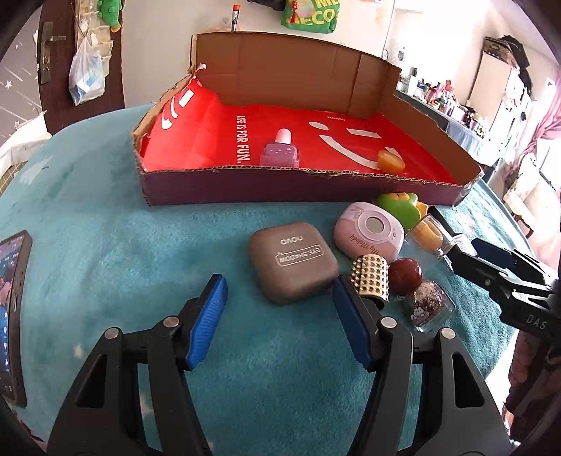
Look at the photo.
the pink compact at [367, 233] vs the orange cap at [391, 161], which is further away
The orange cap.

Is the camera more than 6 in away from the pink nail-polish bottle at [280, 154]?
Yes.

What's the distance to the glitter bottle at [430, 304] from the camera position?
Approximately 10.3 cm.

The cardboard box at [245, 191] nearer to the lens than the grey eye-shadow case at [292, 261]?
No.

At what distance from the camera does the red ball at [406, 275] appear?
Approximately 12.1 cm.

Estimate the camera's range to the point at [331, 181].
Approximately 15.5 cm.

